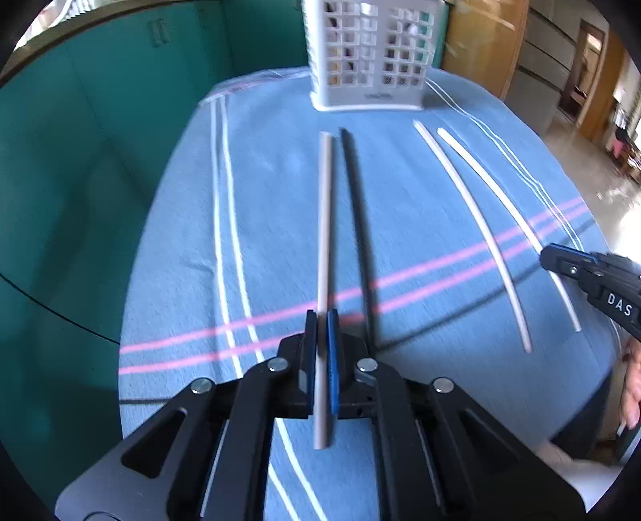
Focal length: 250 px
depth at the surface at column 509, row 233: 16.0 cm
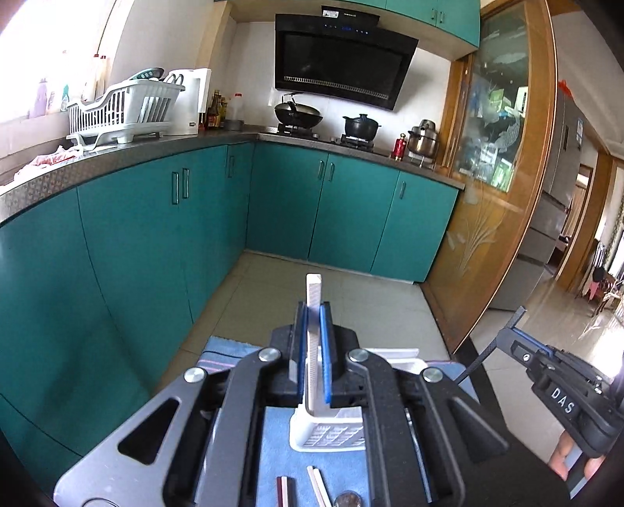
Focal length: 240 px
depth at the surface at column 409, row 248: 149.7 cm
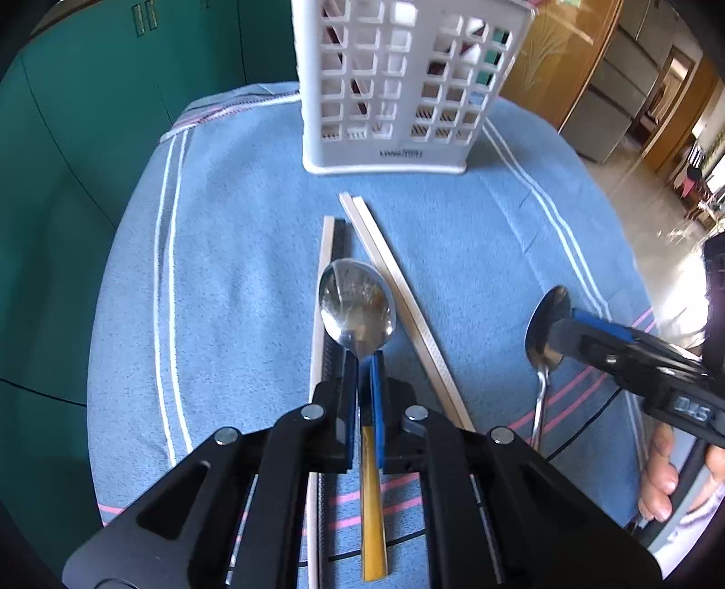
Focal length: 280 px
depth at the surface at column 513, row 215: 20.2 cm
